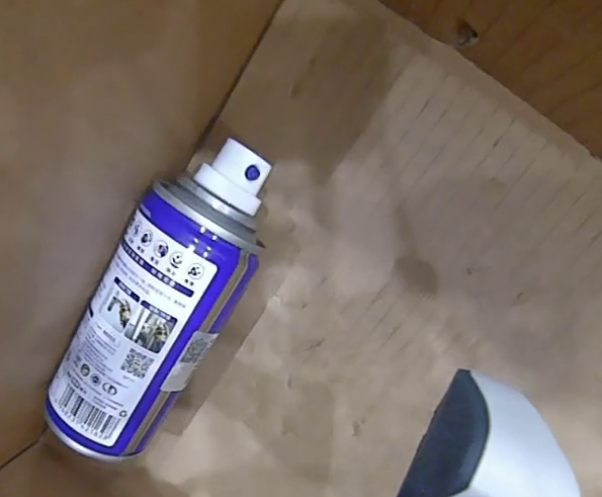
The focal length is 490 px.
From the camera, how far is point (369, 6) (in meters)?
0.19

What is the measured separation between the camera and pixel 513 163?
0.19 m

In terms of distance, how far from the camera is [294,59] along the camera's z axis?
194mm

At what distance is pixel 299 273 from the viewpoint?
7.79 inches

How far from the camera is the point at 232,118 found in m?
0.20

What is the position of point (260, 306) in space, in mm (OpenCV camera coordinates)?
(-17, 26, 200)

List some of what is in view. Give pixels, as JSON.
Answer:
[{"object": "spray can", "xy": [154, 309]}]

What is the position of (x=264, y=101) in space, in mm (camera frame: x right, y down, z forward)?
(-15, -52, 196)

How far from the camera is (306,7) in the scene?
0.19 metres

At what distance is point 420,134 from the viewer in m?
0.19

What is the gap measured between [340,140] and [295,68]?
0.03 metres

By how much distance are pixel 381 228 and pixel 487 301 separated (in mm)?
47

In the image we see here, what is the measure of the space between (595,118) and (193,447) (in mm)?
191

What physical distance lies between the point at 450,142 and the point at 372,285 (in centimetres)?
5.7

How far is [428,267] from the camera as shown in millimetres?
194
